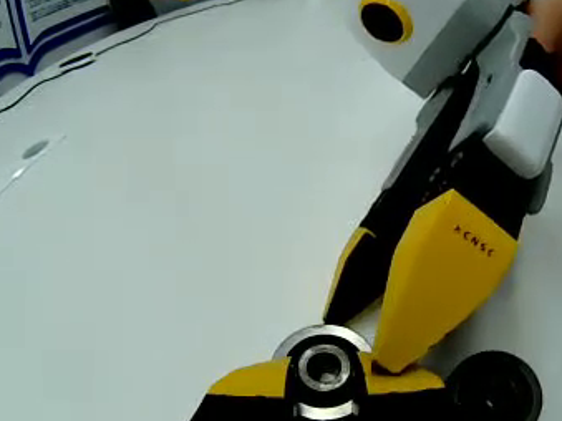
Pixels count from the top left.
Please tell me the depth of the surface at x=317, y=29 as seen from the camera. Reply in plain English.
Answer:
In camera coordinates, the surface at x=317, y=29 has a depth of 59.8 centimetres.
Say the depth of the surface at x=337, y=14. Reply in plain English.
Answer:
From the lens, the surface at x=337, y=14 is about 72.3 centimetres away.
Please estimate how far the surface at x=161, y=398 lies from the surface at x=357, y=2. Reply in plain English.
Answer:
The distance of the surface at x=161, y=398 from the surface at x=357, y=2 is about 20.0 centimetres.
